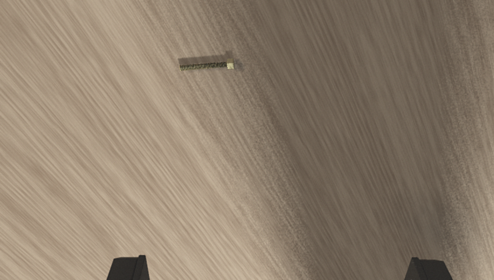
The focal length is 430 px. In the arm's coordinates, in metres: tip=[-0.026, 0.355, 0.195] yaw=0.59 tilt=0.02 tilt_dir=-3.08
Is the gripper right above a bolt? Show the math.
Bolt: pixel (209, 65)
Spot straight below the gripper: (268, 91)
Gap right in the picture: about -0.028 m
Gap up in the picture: about 0.014 m
Picture right, in the arm's axes = (cos(yaw), sin(yaw)) = (cos(0.59), sin(0.59)) = (0.831, 0.556)
Picture up, in the arm's axes = (-sin(yaw), cos(yaw)) = (-0.556, 0.831)
Move = gap right * picture right + gap up * picture up = -0.028 * (0.831, 0.556) + 0.014 * (-0.556, 0.831) = (-0.031, -0.004) m
New position = tip + move = (-0.026, 0.355) + (-0.031, -0.004) = (-0.057, 0.351) m
Length of the move = sqrt((-0.031)^2 + (-0.004)^2) = 0.031 m
Lined up (within 0.02 m)? 0.031 >= 0.02, so no
